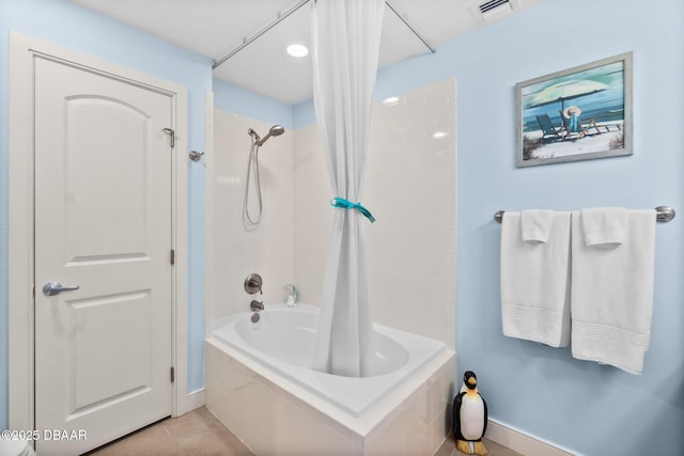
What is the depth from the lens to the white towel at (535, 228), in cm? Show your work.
Opposite edges: (520, 226), (552, 226)
Actual size parallel to the image plane: about 15.6 cm
Apparent size = 552 - 520 = 32 px
Focal length: about 300 px
Depth = focal length * actual size / apparent size = 300 * 15.6 / 32 = 146.2 cm
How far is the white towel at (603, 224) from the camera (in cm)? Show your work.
Opposite edges: (581, 226), (627, 226)
Actual size parallel to the image plane: about 19.9 cm
Apparent size = 627 - 581 = 46 px
Depth = focal length * actual size / apparent size = 300 * 19.9 / 46 = 129.8 cm
